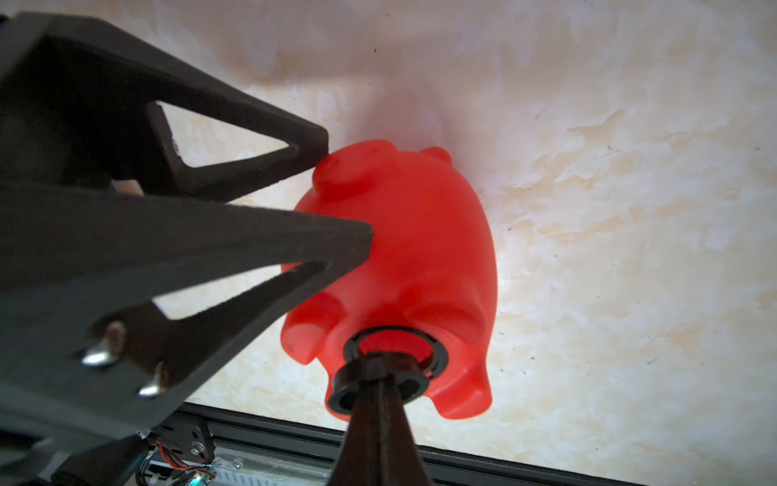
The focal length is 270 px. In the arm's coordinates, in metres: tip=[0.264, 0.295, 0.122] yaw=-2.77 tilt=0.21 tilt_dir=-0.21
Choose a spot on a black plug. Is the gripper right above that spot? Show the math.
Black plug: pixel (345, 384)
Spot straight below the gripper: (408, 252)
Error right in the picture ~ -0.009 m
Error up in the picture ~ 0.009 m, after correcting for the viewing angle (in raw pixels, the point is below the landing spot)
Picture right, in the arm's axes = (cos(yaw), sin(yaw)) = (cos(-2.77), sin(-2.77)) = (-0.932, -0.363)
Picture up, in the arm's axes = (-sin(yaw), cos(yaw)) = (0.363, -0.932)
Move = error right * picture right + error up * picture up = -0.009 * (-0.932, -0.363) + 0.009 * (0.363, -0.932) = (0.012, -0.005) m
Target = tip + move = (0.264, 0.295) + (0.012, -0.005) = (0.276, 0.290) m
Distance to move = sqrt(0.012**2 + (-0.005)**2) = 0.013 m
Lined up (within 0.02 m)? 0.013 < 0.02, so yes
